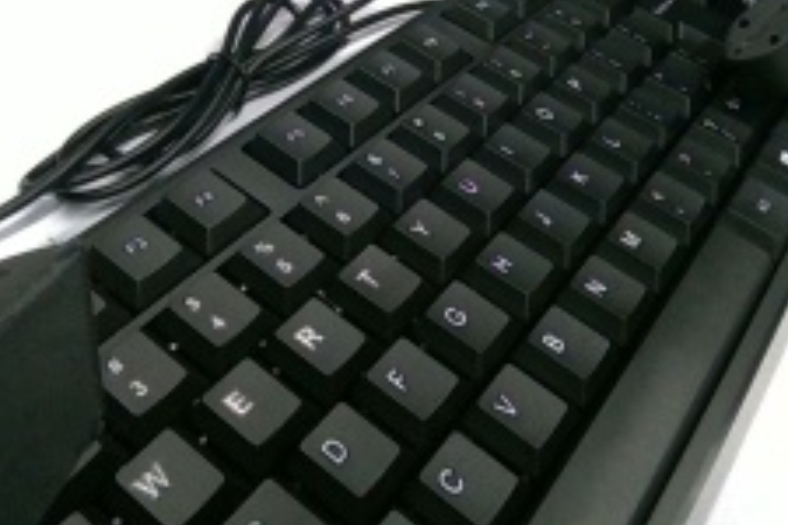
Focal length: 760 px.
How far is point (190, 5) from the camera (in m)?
0.26
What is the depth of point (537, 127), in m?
0.20
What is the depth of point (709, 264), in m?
0.18
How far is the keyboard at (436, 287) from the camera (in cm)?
16.4
